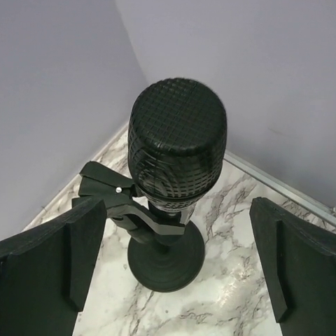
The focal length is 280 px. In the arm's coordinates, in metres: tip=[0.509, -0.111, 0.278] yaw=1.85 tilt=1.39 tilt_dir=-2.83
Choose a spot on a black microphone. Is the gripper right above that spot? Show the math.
Black microphone: at (176, 140)
Going straight down, the gripper lands at: (177, 205)
Gap right in the picture ≈ 0.012 m
Gap up in the picture ≈ 0.000 m
Picture right, in the arm's axes = (cos(yaw), sin(yaw)) = (cos(1.85), sin(1.85)) = (-0.276, 0.961)
Picture up, in the arm's axes = (-sin(yaw), cos(yaw)) = (-0.961, -0.276)
Move = gap right · picture right + gap up · picture up = 0.012 · (-0.276, 0.961) + 0.000 · (-0.961, -0.276) = (-0.003, 0.012) m
Goal = tip + move = (0.509, -0.111) + (-0.003, 0.012) = (0.506, -0.099) m
Distance to move = √((-0.003)² + 0.012²) = 0.012 m
Lined up (within 0.02 m)? 0.012 < 0.02, so yes
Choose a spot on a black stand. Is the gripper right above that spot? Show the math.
Black stand: at (166, 262)
Going straight down, the gripper lands at: (177, 205)
Gap right in the picture ≈ -0.068 m
Gap up in the picture ≈ 0.017 m (as if seen from straight overhead; perspective puts the point's pixel below the landing spot)
Picture right, in the arm's axes = (cos(yaw), sin(yaw)) = (cos(1.85), sin(1.85)) = (-0.276, 0.961)
Picture up, in the arm's axes = (-sin(yaw), cos(yaw)) = (-0.961, -0.276)
Move = gap right · picture right + gap up · picture up = -0.068 · (-0.276, 0.961) + 0.017 · (-0.961, -0.276) = (0.002, -0.070) m
Goal = tip + move = (0.509, -0.111) + (0.002, -0.070) = (0.511, -0.181) m
Distance to move = √(0.002² + (-0.070)²) = 0.070 m
Lined up (within 0.02 m)? 0.070 ≥ 0.02, so no
